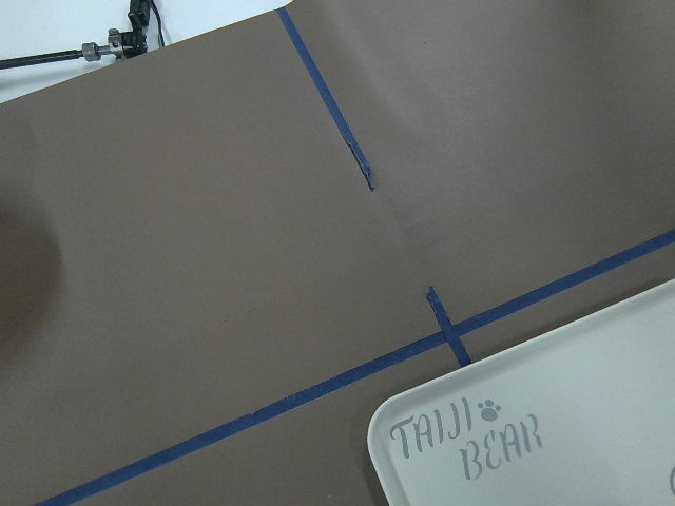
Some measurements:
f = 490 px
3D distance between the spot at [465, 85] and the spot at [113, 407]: 16.9 in
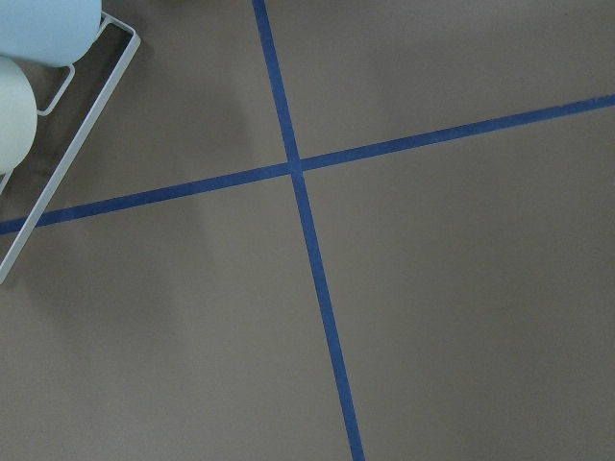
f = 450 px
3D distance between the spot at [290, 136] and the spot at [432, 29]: 6.0 in
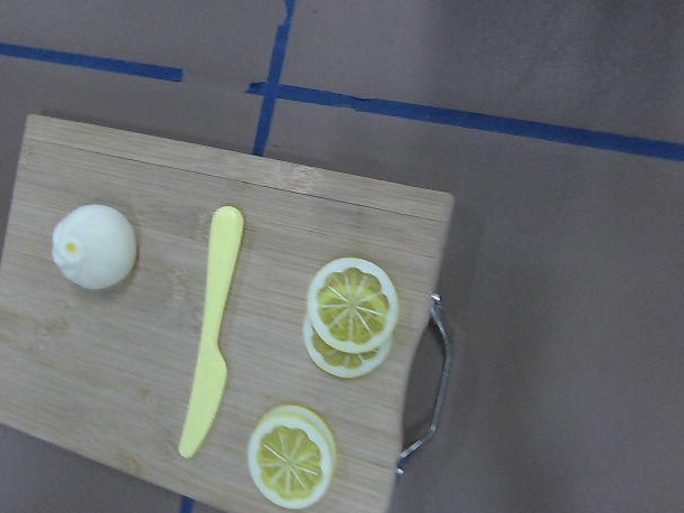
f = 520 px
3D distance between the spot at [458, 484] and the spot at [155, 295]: 9.5 in
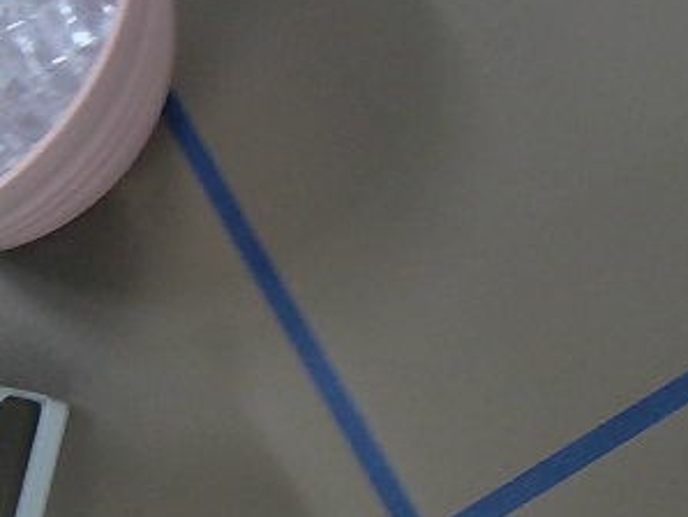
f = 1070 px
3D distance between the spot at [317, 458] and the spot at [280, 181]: 4.5 in
